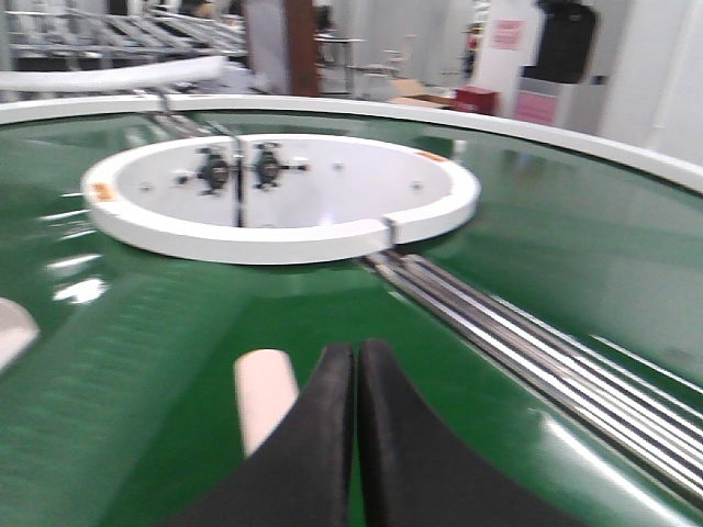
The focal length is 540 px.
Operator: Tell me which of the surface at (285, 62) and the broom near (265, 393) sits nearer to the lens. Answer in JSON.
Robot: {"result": "broom near (265, 393)"}
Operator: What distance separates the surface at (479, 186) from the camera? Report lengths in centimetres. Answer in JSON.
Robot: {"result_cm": 105.2}
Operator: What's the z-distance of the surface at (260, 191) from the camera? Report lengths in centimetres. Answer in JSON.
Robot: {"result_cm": 117.2}
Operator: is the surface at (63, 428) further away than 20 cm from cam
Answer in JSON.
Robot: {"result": true}
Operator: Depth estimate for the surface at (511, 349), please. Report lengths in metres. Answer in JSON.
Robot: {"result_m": 0.538}
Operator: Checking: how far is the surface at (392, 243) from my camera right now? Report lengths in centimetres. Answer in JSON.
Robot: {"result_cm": 72.3}
